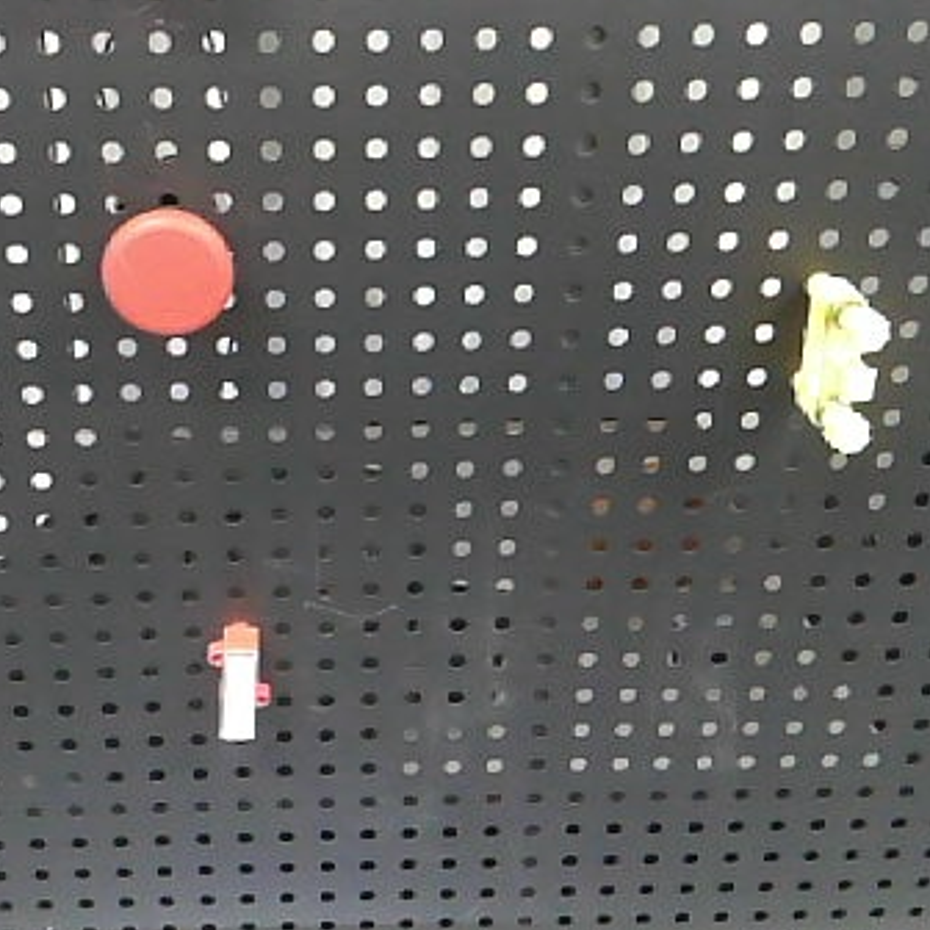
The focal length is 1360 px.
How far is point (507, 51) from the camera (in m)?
0.397
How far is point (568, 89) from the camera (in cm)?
40.4
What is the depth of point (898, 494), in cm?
47.3
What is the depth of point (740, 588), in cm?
48.2
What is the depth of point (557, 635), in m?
0.487
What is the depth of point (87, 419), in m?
0.444
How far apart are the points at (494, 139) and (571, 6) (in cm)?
4.3
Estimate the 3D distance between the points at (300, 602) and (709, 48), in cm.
22.5
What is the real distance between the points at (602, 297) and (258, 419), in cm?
11.7
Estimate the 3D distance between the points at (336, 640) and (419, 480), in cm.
7.1
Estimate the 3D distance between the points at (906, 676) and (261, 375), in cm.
26.6
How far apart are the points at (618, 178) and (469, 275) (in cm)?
5.4
